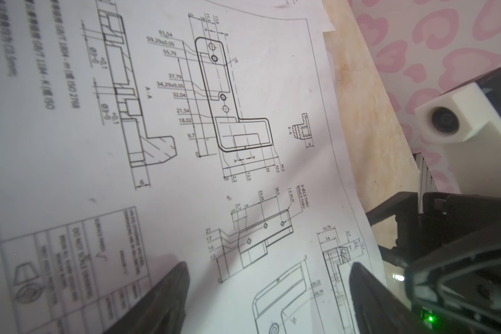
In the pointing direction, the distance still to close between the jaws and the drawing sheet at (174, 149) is 34 mm.
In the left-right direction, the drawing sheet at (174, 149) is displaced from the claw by 48 mm to the left.
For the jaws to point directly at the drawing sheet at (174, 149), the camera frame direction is up.
